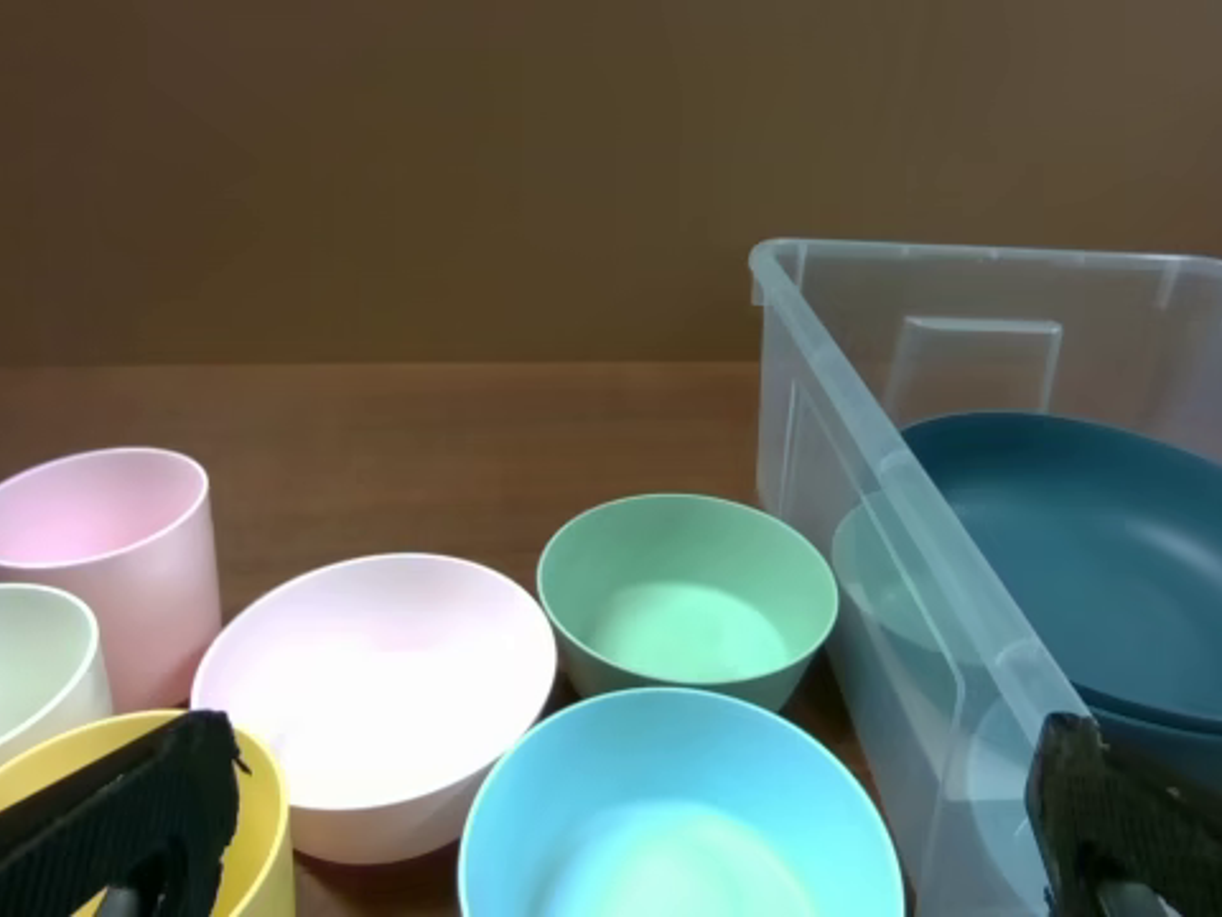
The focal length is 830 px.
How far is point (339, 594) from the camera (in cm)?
32.1
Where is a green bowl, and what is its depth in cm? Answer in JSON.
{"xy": [691, 599], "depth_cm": 38.2}
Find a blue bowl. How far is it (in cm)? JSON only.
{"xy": [668, 806], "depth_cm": 27.8}
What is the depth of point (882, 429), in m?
0.26
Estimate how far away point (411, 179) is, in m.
0.54
